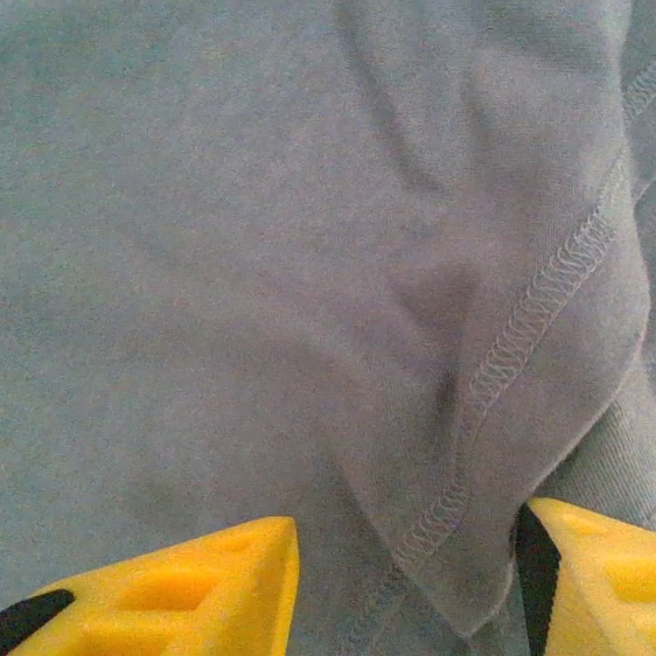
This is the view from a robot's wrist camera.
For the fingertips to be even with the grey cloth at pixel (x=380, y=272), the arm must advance 0.054 m.
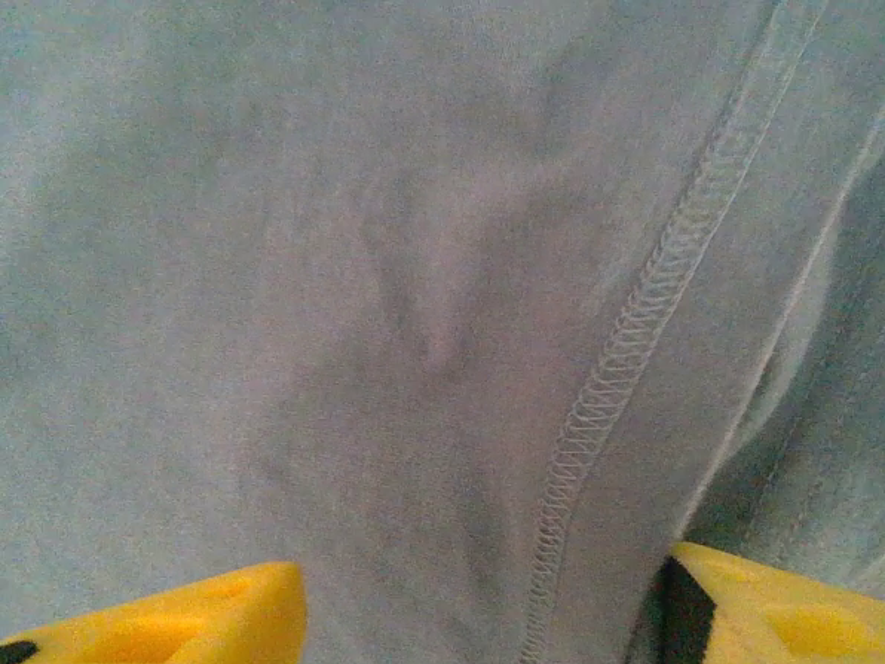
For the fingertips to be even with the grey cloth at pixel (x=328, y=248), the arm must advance 0.049 m.
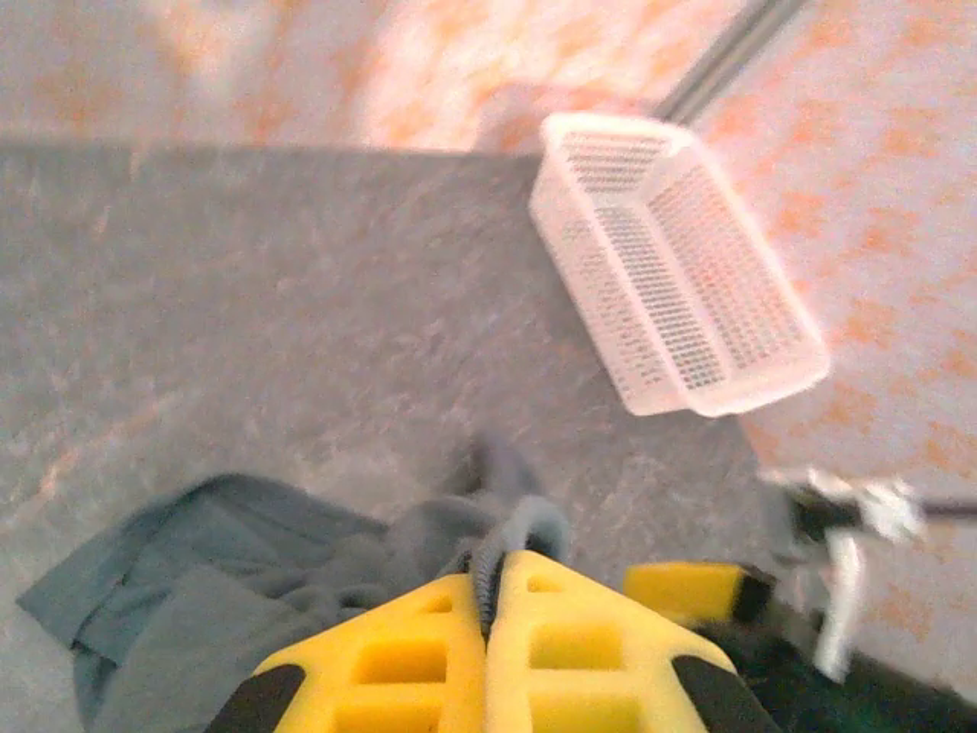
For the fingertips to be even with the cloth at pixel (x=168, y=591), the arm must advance 0.187 m.
